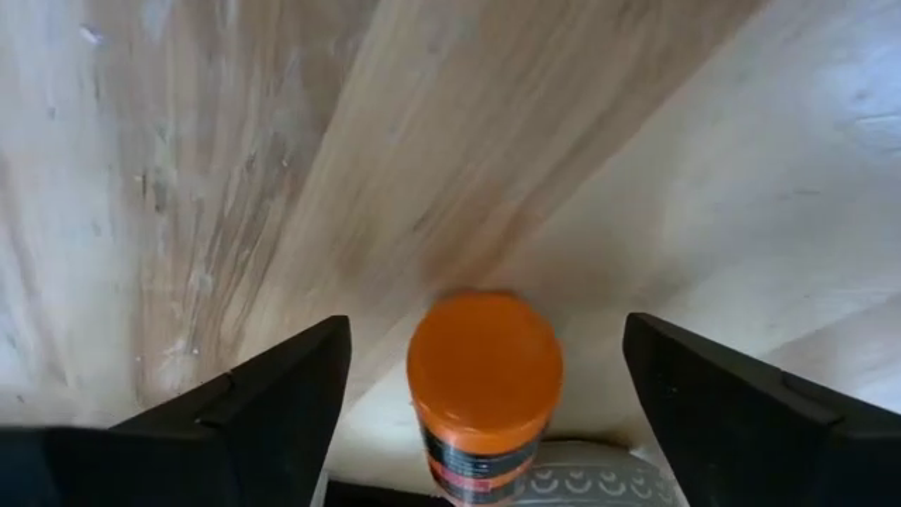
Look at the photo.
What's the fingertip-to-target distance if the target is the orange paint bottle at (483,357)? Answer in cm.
1.6 cm

